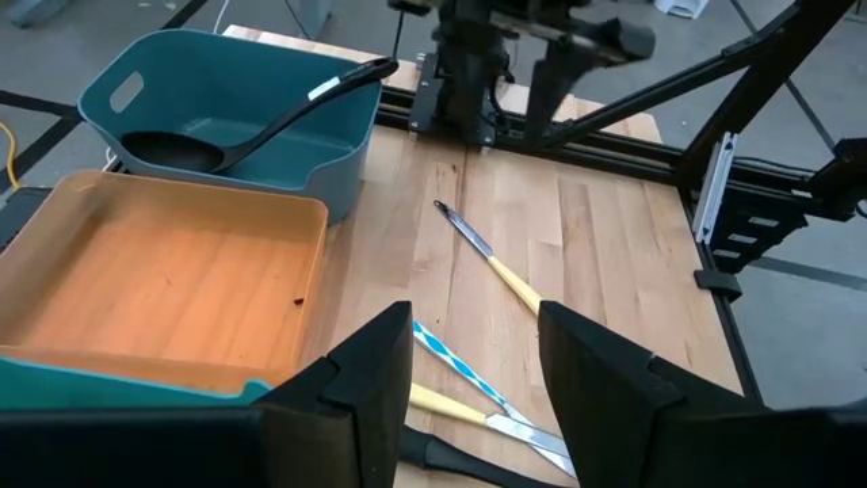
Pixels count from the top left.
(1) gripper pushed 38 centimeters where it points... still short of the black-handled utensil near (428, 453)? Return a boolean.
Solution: False
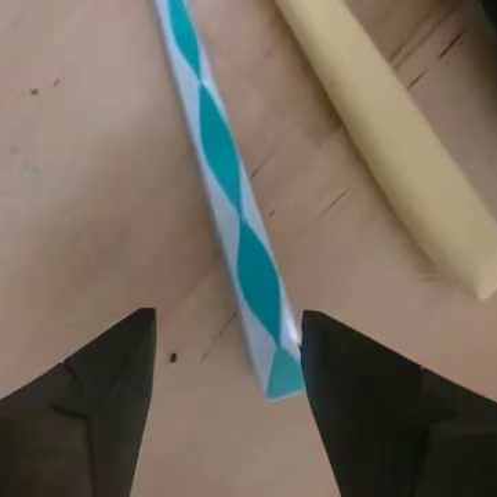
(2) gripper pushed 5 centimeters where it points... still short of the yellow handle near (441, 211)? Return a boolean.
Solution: False
